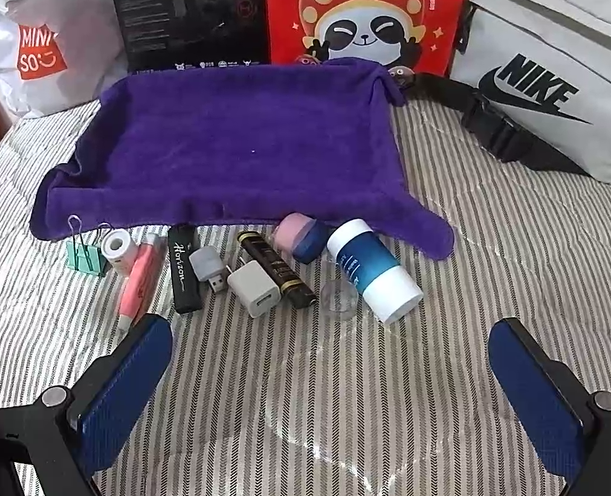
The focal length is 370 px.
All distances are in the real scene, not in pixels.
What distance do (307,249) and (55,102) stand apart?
444 mm

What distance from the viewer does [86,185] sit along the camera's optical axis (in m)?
0.33

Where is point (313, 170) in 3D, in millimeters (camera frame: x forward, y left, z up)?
(346, -8, 74)

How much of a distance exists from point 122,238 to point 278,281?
0.443 feet

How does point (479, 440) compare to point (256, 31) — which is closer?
point (479, 440)

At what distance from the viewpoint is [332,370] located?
246 millimetres

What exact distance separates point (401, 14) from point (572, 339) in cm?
37.8

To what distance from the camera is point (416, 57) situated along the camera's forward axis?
0.40 metres

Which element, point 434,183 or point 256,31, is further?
point 256,31

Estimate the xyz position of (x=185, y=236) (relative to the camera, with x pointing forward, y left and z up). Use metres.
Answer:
(0.301, 0.100, 0.008)

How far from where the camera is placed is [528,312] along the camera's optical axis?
0.846 ft

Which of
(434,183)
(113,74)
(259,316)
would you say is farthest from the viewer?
(113,74)

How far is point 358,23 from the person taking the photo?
366 mm

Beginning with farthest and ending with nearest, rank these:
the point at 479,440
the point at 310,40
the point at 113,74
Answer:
the point at 113,74, the point at 310,40, the point at 479,440

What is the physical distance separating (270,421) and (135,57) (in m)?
0.48

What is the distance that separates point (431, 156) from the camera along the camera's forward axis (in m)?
0.36

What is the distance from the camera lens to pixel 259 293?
25.5cm

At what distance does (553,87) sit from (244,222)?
350 millimetres

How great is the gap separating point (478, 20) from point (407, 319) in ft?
1.14

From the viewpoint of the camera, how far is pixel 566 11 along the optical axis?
0.25 m

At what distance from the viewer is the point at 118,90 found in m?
0.40

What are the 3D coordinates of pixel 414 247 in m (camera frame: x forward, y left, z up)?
(0.295, -0.089, 0.000)
